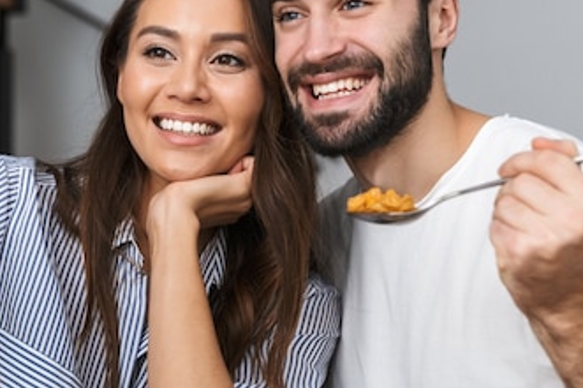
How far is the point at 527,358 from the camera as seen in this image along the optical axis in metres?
1.58

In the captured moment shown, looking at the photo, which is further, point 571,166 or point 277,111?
point 277,111

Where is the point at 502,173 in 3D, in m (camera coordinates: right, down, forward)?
(0.20, -0.02, 1.18)

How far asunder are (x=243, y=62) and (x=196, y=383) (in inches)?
20.4

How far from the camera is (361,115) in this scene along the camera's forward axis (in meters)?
1.73

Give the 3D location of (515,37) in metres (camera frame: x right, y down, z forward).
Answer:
(0.69, -0.49, 3.87)

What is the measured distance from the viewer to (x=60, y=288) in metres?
1.56

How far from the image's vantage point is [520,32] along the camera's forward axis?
3871 millimetres

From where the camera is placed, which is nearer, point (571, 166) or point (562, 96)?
point (571, 166)

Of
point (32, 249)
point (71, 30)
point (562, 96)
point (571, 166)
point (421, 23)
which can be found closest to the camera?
point (571, 166)

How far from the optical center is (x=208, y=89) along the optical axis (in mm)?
1673

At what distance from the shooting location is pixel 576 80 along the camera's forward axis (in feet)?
12.4

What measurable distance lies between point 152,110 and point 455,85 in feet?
7.74

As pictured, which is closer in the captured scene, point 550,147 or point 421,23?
point 550,147

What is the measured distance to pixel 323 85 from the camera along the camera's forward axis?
173 cm

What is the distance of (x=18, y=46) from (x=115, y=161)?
3.13 meters

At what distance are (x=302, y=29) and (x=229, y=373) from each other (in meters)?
0.49

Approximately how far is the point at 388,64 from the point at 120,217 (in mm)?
440

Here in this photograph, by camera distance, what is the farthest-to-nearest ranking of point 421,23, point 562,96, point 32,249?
point 562,96 > point 421,23 > point 32,249

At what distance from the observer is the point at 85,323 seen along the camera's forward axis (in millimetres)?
1562

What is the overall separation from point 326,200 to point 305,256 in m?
0.23

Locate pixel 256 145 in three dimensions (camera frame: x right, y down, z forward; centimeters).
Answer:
(-5, -7, 176)

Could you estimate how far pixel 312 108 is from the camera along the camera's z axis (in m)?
1.70
